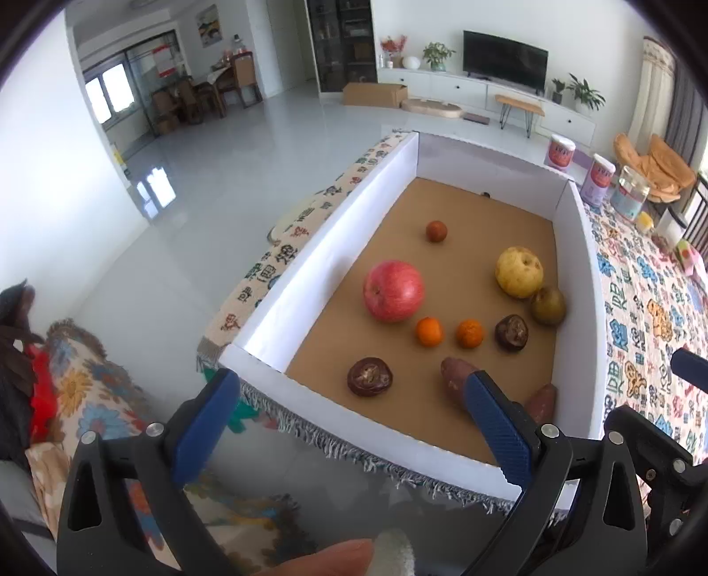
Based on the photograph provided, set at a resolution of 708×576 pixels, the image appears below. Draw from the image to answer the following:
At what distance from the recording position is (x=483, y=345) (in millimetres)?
286

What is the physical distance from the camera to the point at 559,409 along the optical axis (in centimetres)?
19.7

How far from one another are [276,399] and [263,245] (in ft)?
3.95

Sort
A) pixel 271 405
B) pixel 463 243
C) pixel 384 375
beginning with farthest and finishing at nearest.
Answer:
pixel 463 243 → pixel 384 375 → pixel 271 405

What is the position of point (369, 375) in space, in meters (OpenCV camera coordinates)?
(0.019, 0.080, 0.257)

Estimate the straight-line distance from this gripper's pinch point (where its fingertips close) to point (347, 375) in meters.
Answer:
0.14

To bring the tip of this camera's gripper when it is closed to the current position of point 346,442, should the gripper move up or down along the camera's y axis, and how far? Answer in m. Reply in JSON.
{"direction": "down", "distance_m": 0.061}

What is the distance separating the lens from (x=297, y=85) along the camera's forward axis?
3574 millimetres

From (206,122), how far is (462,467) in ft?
14.57

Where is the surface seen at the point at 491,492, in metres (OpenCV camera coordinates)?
(0.090, 0.127, 0.122)

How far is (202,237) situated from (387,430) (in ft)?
5.09

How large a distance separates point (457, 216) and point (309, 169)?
150.0 centimetres

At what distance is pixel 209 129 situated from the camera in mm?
2753

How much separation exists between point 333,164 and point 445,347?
66.24 inches

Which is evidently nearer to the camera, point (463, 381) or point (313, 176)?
point (463, 381)

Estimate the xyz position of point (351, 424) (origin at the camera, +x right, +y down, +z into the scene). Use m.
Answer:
(0.001, 0.084, 0.162)

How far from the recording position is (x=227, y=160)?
1.98 m

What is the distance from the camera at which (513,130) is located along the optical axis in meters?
1.93

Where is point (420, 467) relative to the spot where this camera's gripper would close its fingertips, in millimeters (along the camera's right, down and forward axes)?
(43, 73, 10)

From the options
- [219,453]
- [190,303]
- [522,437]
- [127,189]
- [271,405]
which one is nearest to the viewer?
[522,437]

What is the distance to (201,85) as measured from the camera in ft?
8.77

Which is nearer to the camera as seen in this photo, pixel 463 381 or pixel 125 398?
pixel 463 381

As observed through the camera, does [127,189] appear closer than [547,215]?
No

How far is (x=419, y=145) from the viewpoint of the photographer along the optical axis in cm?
44.5

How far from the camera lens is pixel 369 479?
0.65 metres

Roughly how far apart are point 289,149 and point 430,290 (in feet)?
6.63

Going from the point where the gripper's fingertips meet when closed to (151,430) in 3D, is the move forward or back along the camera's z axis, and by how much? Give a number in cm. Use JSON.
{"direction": "back", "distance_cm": 7.3}
